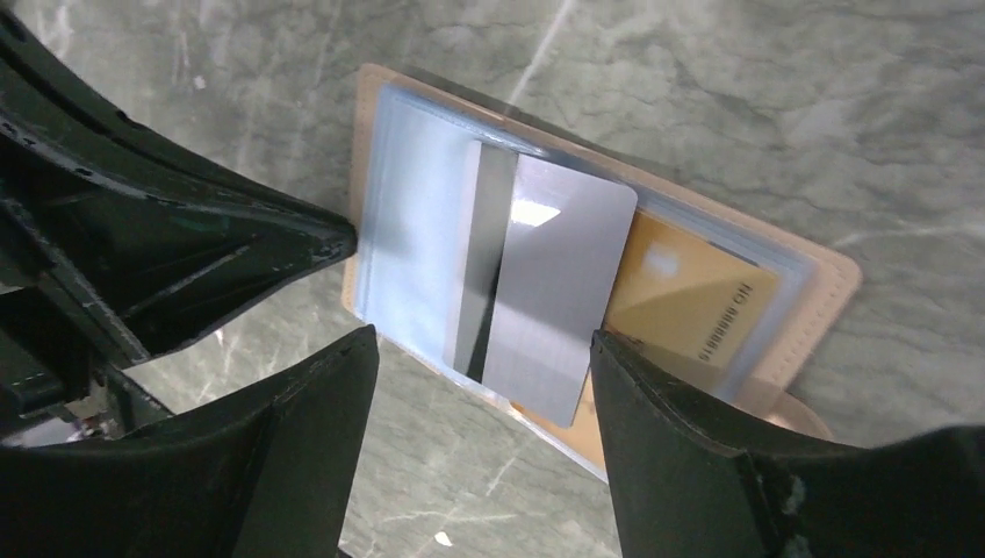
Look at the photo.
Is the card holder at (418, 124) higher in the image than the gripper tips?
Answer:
yes
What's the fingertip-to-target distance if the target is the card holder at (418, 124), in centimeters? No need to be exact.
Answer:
7 centimeters
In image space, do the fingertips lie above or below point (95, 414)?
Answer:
above
